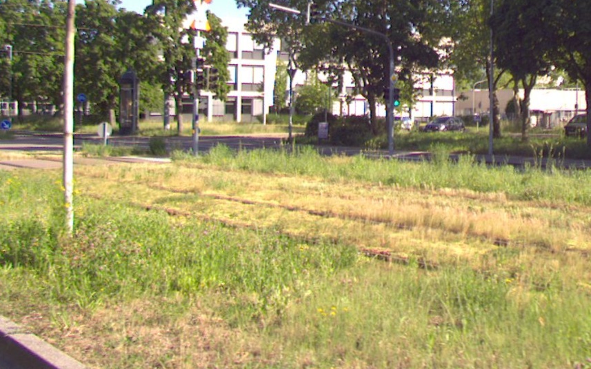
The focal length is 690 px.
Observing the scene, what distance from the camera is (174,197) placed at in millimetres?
11758

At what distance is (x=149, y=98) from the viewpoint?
216 ft

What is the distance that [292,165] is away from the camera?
17335mm

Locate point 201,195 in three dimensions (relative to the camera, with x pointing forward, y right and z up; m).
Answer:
(12.08, -1.52, -0.16)

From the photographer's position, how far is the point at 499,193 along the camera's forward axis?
38.7 ft

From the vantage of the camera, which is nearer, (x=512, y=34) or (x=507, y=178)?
(x=507, y=178)

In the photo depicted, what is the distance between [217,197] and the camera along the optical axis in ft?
37.6

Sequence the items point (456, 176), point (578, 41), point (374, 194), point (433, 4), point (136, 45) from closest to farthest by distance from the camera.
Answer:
point (374, 194), point (456, 176), point (578, 41), point (433, 4), point (136, 45)

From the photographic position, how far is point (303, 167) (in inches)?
669

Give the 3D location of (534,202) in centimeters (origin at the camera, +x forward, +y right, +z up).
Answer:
(1038, 370, -30)

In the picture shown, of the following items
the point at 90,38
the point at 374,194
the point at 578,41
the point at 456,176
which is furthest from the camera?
the point at 90,38

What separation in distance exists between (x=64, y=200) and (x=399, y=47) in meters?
26.2

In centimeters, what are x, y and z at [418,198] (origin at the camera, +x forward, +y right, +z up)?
(1118, 202, -23)

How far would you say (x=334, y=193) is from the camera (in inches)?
460

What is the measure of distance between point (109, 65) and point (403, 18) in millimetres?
37293

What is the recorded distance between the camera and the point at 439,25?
121 feet

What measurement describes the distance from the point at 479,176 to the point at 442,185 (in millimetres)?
763

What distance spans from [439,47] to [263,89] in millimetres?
32786

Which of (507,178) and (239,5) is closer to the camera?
(507,178)

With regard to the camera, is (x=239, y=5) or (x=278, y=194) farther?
(x=239, y=5)

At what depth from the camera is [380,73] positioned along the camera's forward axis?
3561 centimetres

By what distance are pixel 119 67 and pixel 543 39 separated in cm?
4108

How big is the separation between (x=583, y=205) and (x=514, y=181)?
2.63m
